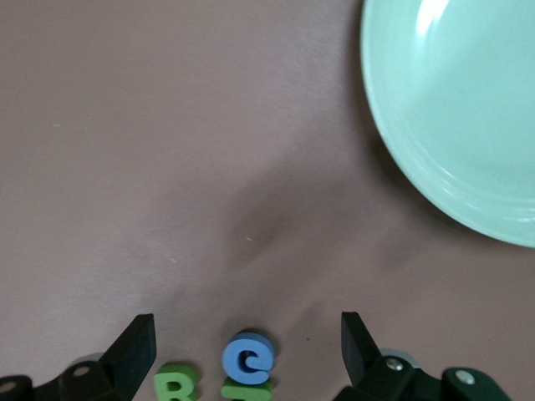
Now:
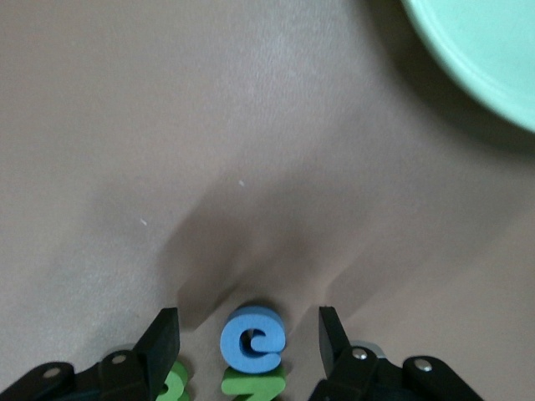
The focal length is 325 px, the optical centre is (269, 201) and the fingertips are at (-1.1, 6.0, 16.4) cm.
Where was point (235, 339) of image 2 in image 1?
[234, 356]
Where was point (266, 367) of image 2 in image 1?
[256, 380]
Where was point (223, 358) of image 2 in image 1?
[224, 370]
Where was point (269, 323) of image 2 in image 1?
[261, 348]
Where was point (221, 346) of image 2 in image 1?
[222, 360]
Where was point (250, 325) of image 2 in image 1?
[246, 347]
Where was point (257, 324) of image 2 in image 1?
[252, 347]
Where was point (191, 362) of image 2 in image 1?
[199, 368]
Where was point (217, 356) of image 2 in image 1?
[220, 367]
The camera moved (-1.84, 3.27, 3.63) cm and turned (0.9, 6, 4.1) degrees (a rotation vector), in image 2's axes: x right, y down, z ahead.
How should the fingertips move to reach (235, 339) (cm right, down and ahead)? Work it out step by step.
In image 1: (234, 356)
Lens distortion: small
Without the rotation = (234, 356) rotated by (-0.9, -6, -4.1) degrees = (210, 368)
Shift in y = 368 - 339 = 29 px
Pixels from centre = 368 - 201 = 167 px
Depth = (focal length * move down - pixels from centre * move ahead) / shift = (325 * 3.27 - 167 * 3.63) / 29 = (1062.75 - 606.21) / 29 = 456.54 / 29 = 15.7 cm
Right of the camera = (x - centre x) * depth / focal length = (235 - 269) * 15.7 / 325 = -1.6 cm
Down from the camera = (y - centre y) * depth / focal length = (339 - 201) * 15.7 / 325 = 6.7 cm
From the fingertips = (right, down, depth) - fingertips = (-1.6, 6.7, 15.7) - (-1.1, 6.0, 16.4) = (-0.5, 0.7, -0.7) cm
Between the fingers? yes
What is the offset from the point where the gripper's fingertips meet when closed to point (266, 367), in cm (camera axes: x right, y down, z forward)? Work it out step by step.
In image 1: (256, 380)
Lens distortion: small
Without the rotation = (256, 380) rotated by (-0.9, -6, -4.1) degrees = (235, 390)
Shift in x = 235 - 266 = -31 px
Pixels from centre = 235 - 269 = -34 px
Depth = (focal length * move right - pixels from centre * move ahead) / shift = (325 * (-1.84) - (-34) * 3.63) / (-31) = (-598 - (-123.42)) / (-31) = -474.58 / (-31) = 15.3 cm
Right of the camera = (x - centre x) * depth / focal length = (266 - 269) * 15.3 / 325 = -0.1 cm
Down from the camera = (y - centre y) * depth / focal length = (367 - 201) * 15.3 / 325 = 7.8 cm
From the fingertips = (right, down, depth) - fingertips = (-0.1, 7.8, 15.3) - (-1.1, 6.0, 16.4) = (1.0, 1.8, -1.1) cm
Between the fingers? maybe
